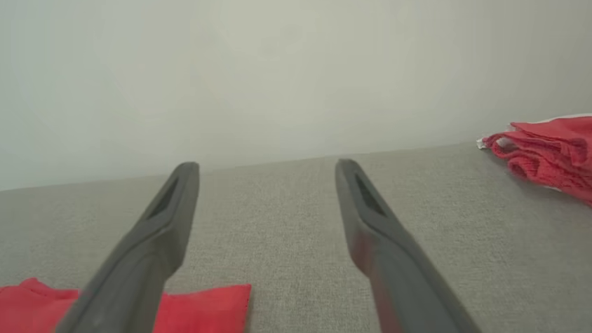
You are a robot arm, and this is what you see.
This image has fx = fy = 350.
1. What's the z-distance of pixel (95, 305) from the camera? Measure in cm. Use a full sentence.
The depth of pixel (95, 305) is 6.2 cm.
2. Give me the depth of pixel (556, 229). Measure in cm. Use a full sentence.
Relative to the camera, pixel (556, 229) sits at a depth of 26.3 cm.
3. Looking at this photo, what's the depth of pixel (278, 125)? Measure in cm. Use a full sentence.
Along the camera's viewing axis, pixel (278, 125) is 58.6 cm out.
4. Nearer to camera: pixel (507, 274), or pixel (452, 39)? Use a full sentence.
Of pixel (507, 274) and pixel (452, 39), the lower depth value goes to pixel (507, 274).
